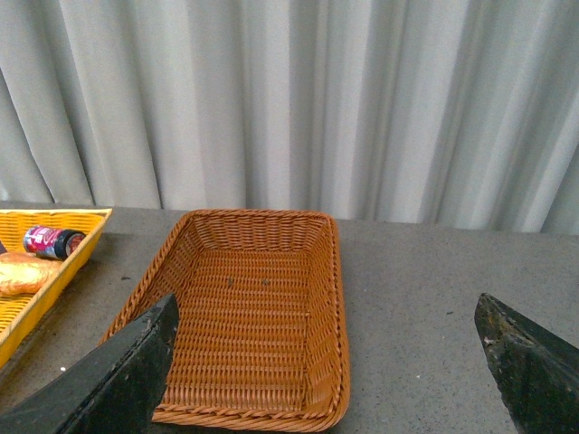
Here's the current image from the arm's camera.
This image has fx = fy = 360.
Straight-line range from the fingertips to the shallow yellow tray seen at (x=23, y=311): 43.1 centimetres.
In the pointing direction, the distance still to close between the jaws and the basket seen at (x=251, y=275) is 34.3 centimetres.
The off-center distance of the basket seen at (x=251, y=275) from the gripper centerline is 6.5 centimetres left.
